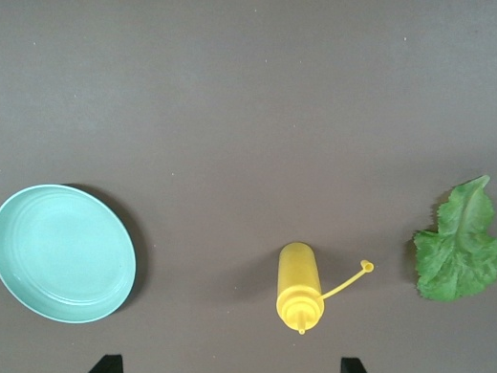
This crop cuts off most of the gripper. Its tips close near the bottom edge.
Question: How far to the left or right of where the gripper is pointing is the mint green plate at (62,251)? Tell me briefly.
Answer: 0.258 metres left or so.

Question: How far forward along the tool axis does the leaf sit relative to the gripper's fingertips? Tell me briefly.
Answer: 0.314 metres in the pointing direction.

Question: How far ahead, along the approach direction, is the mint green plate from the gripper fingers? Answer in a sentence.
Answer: The mint green plate is 0.349 metres ahead.

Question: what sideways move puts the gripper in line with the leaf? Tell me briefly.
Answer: From here, 0.273 metres right.

